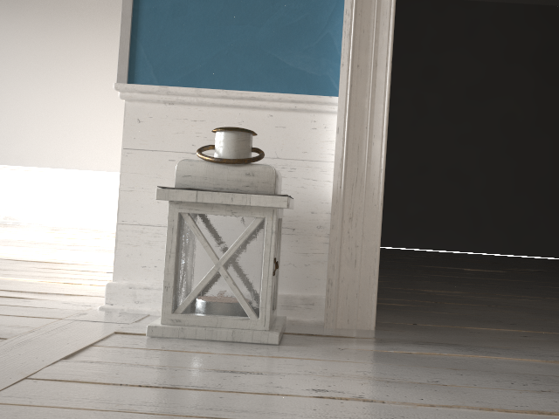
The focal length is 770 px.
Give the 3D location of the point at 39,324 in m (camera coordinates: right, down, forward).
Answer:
(-0.54, 0.26, 1.80)

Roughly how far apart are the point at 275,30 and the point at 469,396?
44.9 inches

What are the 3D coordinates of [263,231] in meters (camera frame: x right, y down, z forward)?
(-0.04, 0.05, 1.72)

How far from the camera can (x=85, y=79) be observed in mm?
8233

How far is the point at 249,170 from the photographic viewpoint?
1714 millimetres

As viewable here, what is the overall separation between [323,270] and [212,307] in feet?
1.28

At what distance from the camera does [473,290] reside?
132 inches

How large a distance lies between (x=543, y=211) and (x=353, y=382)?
7.01 m

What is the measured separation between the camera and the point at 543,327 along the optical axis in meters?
2.20

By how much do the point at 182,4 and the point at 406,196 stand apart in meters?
6.11

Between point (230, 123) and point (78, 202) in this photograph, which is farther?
point (78, 202)

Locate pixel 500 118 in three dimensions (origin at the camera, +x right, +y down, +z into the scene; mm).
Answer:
(2289, -948, 7878)

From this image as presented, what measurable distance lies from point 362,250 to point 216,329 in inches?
18.9

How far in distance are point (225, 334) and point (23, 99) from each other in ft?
23.7

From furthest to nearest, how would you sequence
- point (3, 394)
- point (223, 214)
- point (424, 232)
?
point (424, 232)
point (223, 214)
point (3, 394)

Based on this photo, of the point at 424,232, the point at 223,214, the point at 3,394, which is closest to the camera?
the point at 3,394

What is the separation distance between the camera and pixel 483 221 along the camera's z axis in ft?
25.8

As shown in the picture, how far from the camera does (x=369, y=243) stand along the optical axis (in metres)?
1.98

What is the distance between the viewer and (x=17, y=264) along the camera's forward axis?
10.9 ft

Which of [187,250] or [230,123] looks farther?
[230,123]

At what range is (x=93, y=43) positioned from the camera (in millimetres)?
8229

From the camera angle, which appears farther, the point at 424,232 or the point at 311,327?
the point at 424,232

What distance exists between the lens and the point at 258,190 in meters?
1.71
